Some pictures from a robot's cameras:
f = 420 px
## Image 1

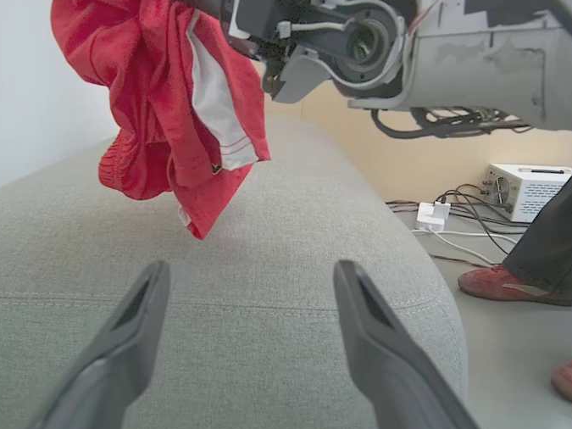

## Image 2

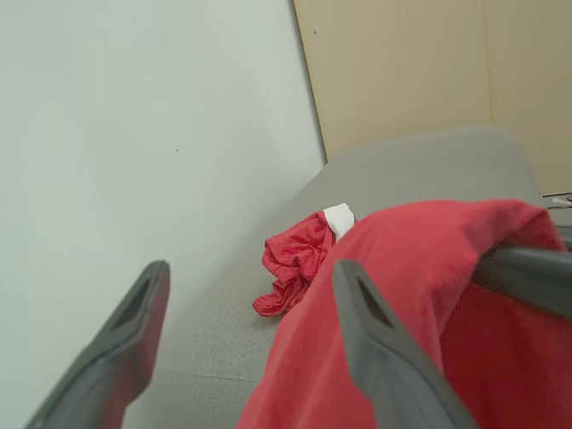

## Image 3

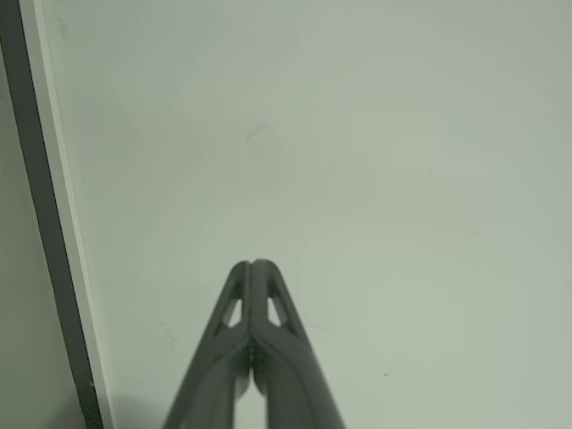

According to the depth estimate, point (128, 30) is 50.2 cm from the camera.
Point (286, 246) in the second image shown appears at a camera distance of 49.5 cm.
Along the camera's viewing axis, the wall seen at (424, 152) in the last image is 52.2 cm out.
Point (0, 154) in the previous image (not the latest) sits 49.6 cm from the camera.
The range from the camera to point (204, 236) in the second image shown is 88.3 cm.
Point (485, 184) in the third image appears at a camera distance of 52.0 cm.
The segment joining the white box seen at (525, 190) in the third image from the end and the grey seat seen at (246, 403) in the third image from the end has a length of 146.4 cm.
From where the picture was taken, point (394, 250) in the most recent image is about 55.9 cm away.
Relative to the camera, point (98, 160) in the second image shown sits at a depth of 64.5 cm.
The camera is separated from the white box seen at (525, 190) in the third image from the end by 147.4 cm.
